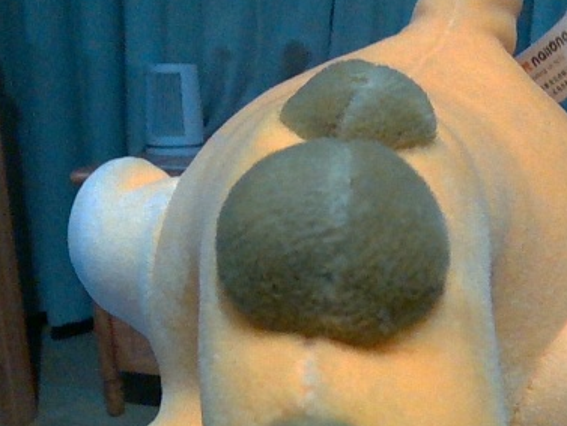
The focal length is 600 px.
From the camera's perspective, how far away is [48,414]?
3.875 feet

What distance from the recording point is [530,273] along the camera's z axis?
0.339 ft

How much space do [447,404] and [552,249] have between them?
0.056 metres

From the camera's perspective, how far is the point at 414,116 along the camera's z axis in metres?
0.076

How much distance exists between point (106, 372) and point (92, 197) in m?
1.051

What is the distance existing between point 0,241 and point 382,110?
3.627 feet

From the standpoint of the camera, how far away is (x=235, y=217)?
0.066 m

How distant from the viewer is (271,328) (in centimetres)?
6.4

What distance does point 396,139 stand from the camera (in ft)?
0.247

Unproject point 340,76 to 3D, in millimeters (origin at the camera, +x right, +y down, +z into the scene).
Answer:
(7, -18, 78)

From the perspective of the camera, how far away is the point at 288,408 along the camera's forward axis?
0.060 m

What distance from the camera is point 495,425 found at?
0.214 feet

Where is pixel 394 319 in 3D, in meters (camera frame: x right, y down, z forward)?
(0.012, 0.011, 0.062)

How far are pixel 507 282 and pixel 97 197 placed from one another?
10.3 cm

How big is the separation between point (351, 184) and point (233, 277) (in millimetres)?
16

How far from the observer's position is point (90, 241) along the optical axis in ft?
0.484

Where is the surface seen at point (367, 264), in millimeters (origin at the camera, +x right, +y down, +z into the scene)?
(9, 5, 61)
